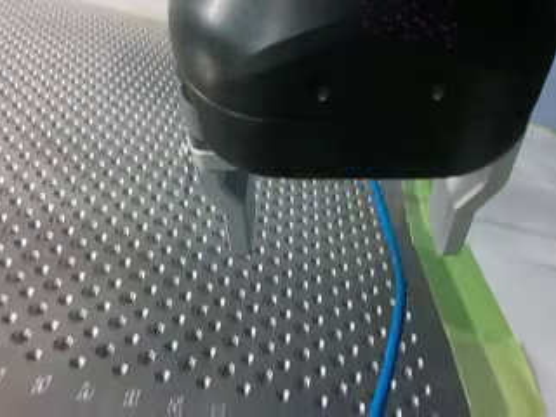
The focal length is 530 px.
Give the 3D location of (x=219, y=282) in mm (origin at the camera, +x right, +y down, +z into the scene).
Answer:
(-36, 46, 325)

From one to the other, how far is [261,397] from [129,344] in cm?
7.2

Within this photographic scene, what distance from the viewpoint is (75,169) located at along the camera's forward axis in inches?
15.73

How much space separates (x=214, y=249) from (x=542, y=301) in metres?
0.249

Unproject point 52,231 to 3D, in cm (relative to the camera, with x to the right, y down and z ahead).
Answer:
(-13.8, 1.5, 33.2)

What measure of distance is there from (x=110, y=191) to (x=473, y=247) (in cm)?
29.2

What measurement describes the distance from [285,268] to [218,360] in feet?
0.313

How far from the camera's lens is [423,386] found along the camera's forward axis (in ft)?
0.948

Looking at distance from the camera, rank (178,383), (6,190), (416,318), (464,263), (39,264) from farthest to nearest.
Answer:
(464,263), (6,190), (416,318), (39,264), (178,383)

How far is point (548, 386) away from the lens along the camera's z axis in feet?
1.020

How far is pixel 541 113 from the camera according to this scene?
3.077ft

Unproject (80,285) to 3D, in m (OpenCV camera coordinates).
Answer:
(-0.109, 0.043, 0.298)

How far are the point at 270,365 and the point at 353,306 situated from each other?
0.259 feet

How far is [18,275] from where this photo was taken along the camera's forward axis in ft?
0.966

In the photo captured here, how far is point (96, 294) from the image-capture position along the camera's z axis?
0.967 ft

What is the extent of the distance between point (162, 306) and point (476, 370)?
0.188 meters

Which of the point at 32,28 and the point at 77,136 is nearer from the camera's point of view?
the point at 77,136

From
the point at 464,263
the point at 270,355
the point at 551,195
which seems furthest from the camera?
the point at 551,195

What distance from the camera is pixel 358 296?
0.344m

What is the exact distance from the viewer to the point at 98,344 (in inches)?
10.47

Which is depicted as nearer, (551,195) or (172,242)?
(172,242)

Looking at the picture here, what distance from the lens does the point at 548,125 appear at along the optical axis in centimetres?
92.0

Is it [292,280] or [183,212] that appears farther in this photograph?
[183,212]
